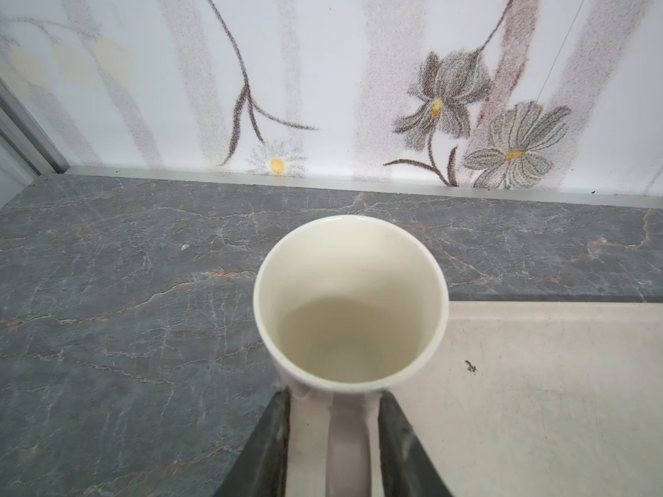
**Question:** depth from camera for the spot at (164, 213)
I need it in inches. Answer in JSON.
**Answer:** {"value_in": 11.5}

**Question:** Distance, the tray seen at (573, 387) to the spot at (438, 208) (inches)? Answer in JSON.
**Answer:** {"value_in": 6.8}

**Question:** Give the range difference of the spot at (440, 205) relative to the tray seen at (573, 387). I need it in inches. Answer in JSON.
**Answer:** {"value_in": 4.5}

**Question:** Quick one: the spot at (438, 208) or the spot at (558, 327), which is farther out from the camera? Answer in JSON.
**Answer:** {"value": "spot at (438, 208)"}

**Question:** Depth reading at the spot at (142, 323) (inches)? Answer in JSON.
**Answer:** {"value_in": 8.5}

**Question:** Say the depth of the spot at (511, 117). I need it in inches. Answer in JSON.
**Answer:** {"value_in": 11.2}

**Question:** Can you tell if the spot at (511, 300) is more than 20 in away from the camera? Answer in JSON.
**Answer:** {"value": false}

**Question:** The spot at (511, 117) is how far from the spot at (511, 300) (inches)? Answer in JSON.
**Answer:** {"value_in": 7.2}

